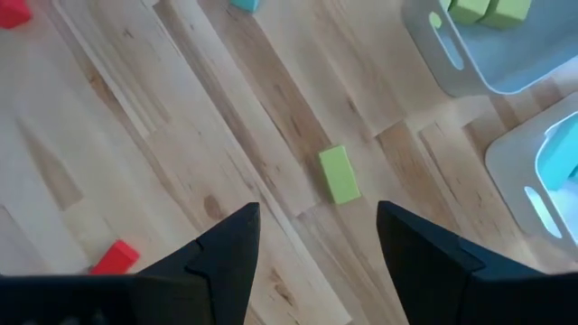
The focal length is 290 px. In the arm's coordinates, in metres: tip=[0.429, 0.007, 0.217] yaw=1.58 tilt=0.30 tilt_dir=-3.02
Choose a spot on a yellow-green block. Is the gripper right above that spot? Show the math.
Yellow-green block: at (339, 174)
Spot straight below the gripper: (310, 168)
Error right in the picture ≈ 0.030 m
Error up in the picture ≈ -0.005 m
Picture right, in the arm's axes = (cos(yaw), sin(yaw)) = (cos(1.58), sin(1.58)) = (-0.009, 1.000)
Picture up, in the arm's axes = (-sin(yaw), cos(yaw)) = (-1.000, -0.009)
Move = error right · picture right + error up · picture up = 0.030 · (-0.009, 1.000) + (-0.005) · (-1.000, -0.009) = (0.005, 0.030) m
New position = tip + move = (0.429, 0.007) + (0.005, 0.030) = (0.434, 0.037) m
Length of the move = √(0.005² + 0.030²) = 0.030 m
Lined up (within 0.02 m)? 0.030 ≥ 0.02, so no
